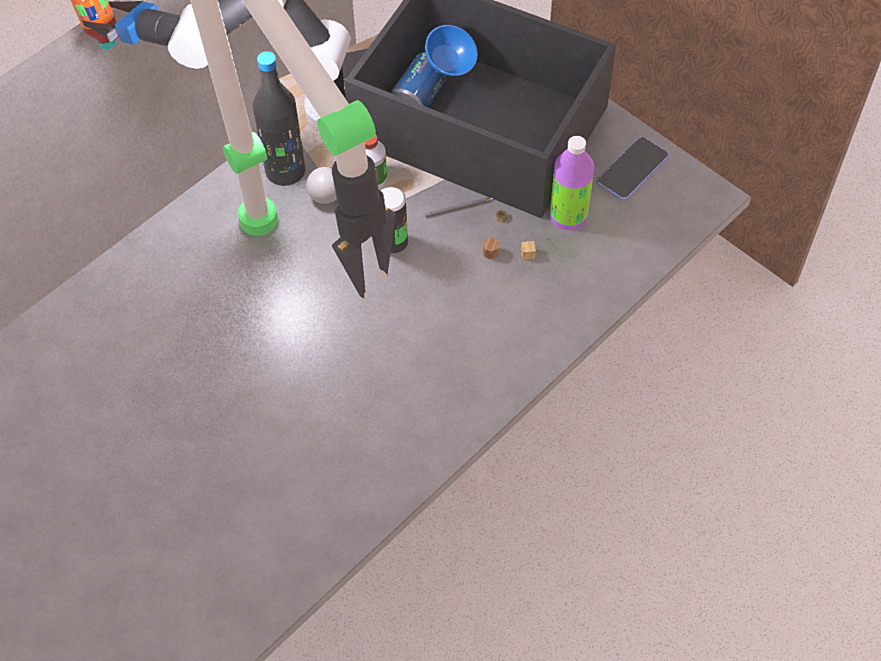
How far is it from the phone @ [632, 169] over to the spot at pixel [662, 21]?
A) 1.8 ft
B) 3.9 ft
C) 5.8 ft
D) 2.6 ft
A
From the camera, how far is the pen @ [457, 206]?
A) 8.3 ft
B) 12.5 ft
A
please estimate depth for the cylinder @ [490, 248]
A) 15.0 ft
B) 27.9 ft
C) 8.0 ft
C
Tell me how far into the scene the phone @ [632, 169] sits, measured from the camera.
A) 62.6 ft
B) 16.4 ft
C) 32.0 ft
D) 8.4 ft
D
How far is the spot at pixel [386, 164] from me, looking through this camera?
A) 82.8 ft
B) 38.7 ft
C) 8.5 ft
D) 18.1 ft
C
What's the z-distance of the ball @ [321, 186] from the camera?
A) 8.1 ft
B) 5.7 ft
A
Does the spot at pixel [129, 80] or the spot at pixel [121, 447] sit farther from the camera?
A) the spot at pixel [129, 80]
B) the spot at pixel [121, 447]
A
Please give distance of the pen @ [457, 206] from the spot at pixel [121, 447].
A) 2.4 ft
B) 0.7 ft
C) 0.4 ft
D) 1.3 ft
A
